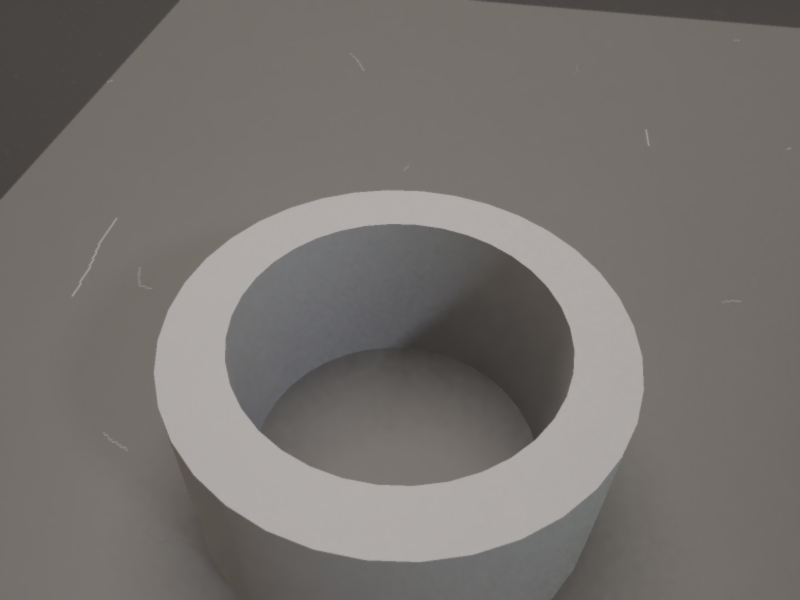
Tell me whether the spot at 574,487 is closer to the camera than the spot at 213,356. -> Yes
What is the distance between the camera and the spot at 576,506? In centimetres, please. -> 13.1
Find the difference in distance from the camera, the spot at 472,345 versus the spot at 229,567. In centimetres, please. -> 5.3
Work out how far the spot at 447,514 is from the camera's viewpoint. In centimetres, please. -> 12.9
How far is it from the spot at 574,487 over to the spot at 213,356? In centimetres, please. -> 7.8
What's the 3D distance the spot at 472,345 to the spot at 447,514? In centimetres, please. -> 8.5
the depth at the spot at 279,352? In centimetres, please. -> 19.5
Distance of the spot at 576,506 relative to the spot at 229,567? In centimetres, please. -> 7.6
